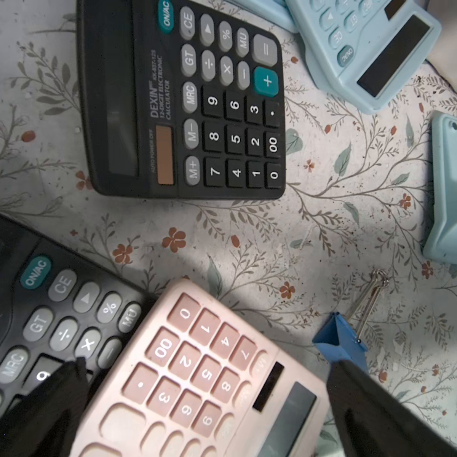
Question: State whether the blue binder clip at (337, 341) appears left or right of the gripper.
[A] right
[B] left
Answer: [A]

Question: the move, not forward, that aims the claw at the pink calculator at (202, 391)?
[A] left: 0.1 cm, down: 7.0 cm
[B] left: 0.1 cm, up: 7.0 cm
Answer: [A]

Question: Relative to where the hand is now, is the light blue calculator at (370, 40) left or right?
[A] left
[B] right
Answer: [B]

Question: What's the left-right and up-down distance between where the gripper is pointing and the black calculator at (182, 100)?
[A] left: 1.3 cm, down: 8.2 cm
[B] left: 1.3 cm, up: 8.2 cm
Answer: [B]

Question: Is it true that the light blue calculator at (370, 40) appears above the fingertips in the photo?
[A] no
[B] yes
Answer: [B]

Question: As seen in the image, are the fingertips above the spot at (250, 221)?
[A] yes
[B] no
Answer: [B]

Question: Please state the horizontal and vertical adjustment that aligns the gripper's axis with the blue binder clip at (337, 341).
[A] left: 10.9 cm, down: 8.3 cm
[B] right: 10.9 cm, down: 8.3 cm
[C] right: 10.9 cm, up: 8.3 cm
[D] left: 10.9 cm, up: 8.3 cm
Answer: [B]

